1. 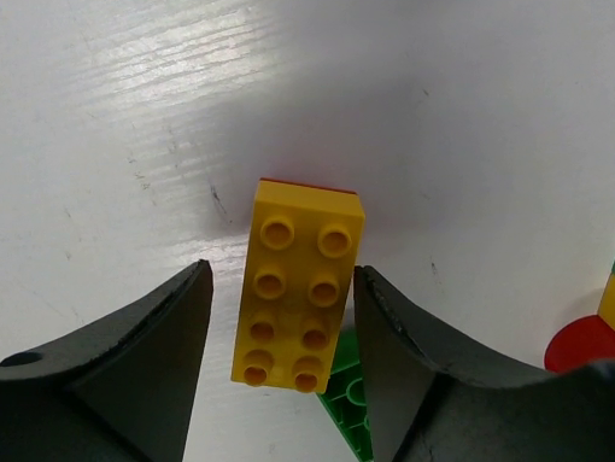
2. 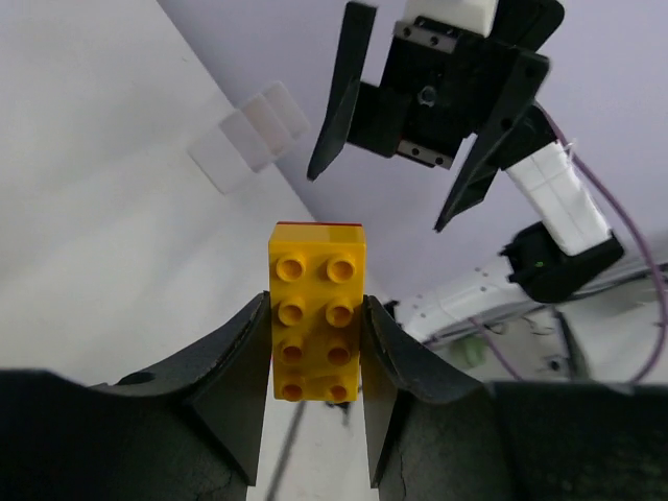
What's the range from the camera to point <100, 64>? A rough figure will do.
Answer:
About 56 centimetres.
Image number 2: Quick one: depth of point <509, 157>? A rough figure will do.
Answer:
About 40 centimetres.
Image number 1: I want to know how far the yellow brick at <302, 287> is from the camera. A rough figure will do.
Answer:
About 14 centimetres.
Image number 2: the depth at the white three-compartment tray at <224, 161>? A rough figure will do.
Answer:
About 61 centimetres.
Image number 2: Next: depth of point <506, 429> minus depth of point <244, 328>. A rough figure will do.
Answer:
About -7 centimetres.
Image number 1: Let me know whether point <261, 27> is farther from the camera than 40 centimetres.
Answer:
Nope.
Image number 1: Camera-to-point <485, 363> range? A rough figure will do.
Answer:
About 7 centimetres.
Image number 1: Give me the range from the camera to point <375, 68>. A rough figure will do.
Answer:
About 15 centimetres.
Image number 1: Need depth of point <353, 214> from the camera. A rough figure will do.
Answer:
About 13 centimetres.
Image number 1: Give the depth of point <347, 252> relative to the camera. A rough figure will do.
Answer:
About 14 centimetres.
